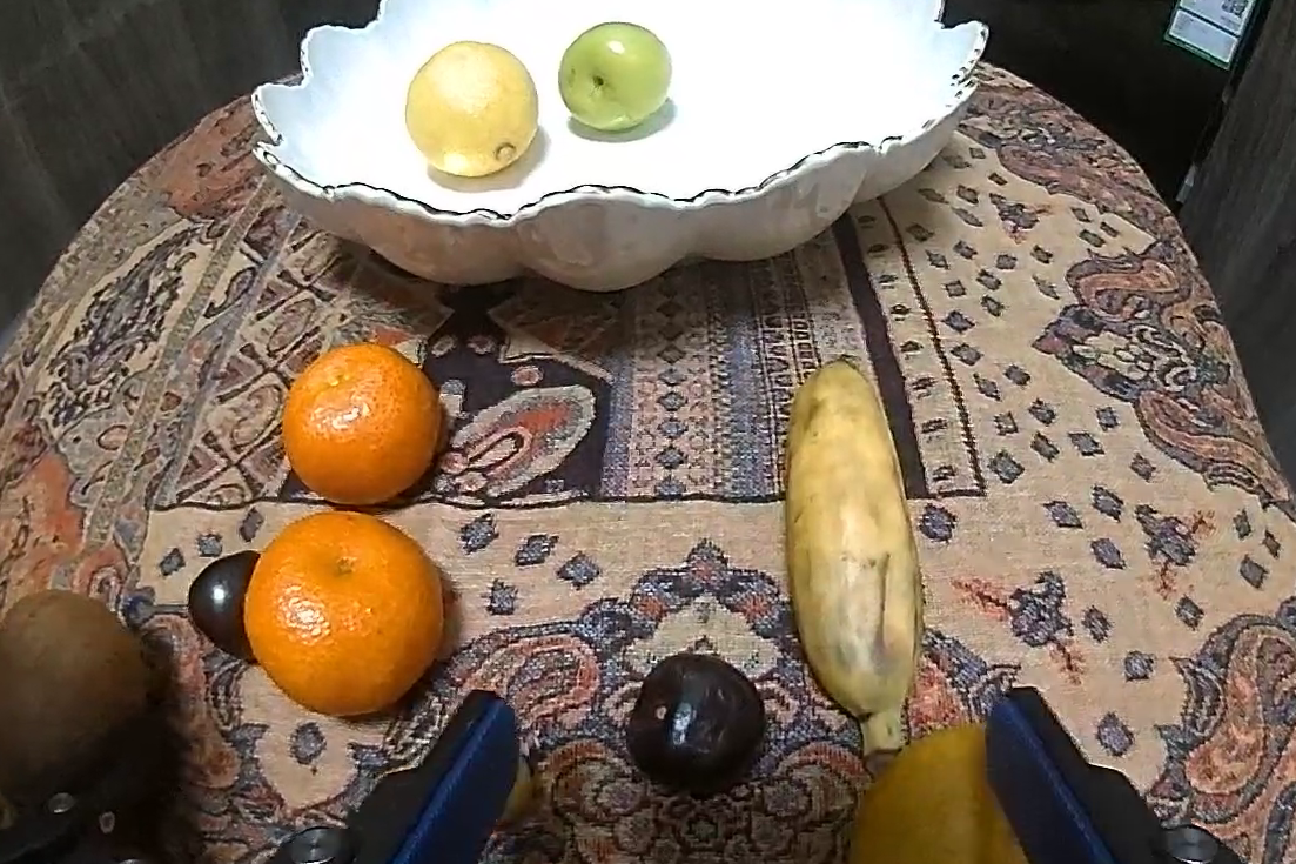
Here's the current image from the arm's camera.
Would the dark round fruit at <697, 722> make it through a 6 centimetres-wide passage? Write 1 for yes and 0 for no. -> 1
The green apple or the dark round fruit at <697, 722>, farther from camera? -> the green apple
